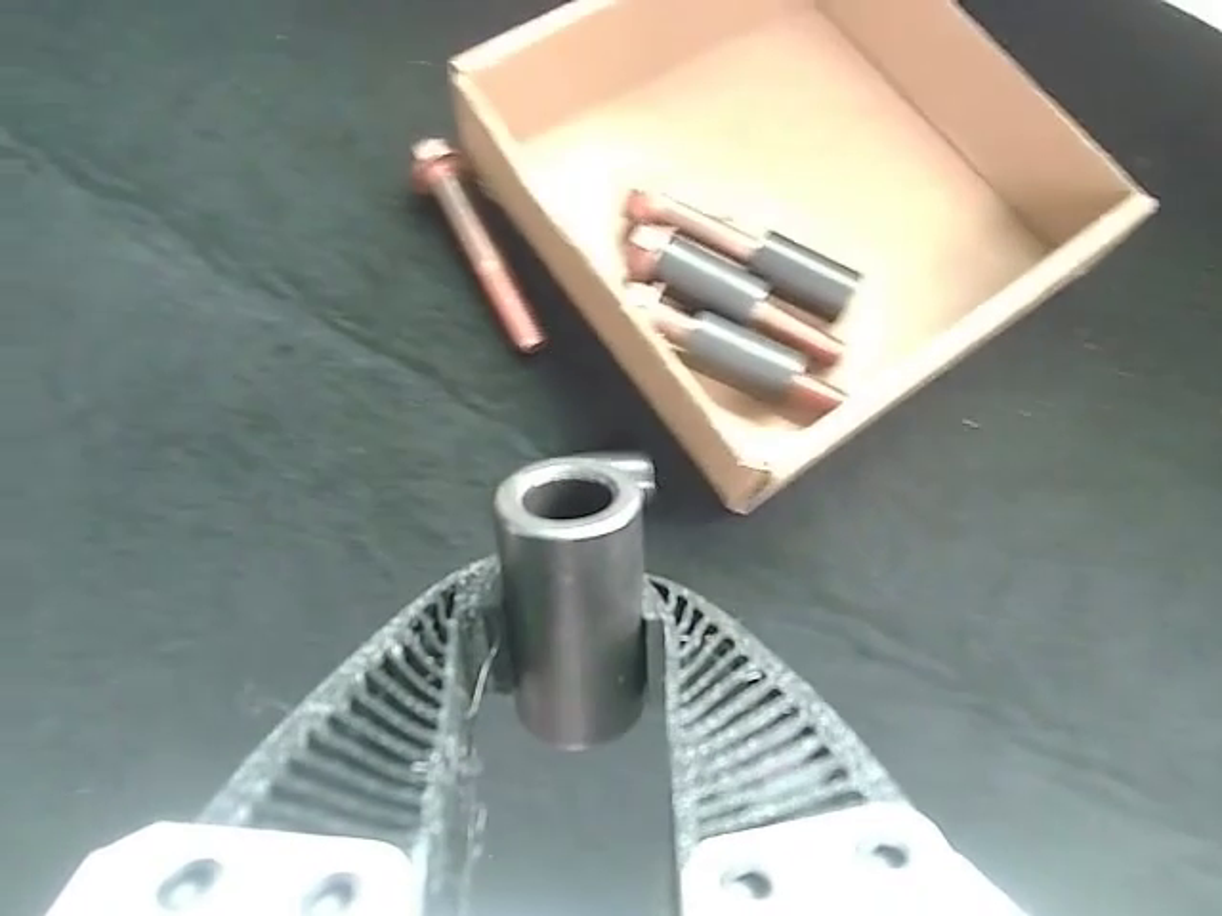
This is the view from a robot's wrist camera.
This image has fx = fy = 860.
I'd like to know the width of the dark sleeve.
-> 2.0 centimetres.
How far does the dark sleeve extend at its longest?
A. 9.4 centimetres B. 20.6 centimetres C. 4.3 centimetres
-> C
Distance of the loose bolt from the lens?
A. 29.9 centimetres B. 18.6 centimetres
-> A
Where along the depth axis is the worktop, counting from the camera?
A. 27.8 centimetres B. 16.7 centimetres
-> A
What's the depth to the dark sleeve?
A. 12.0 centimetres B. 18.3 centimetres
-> A
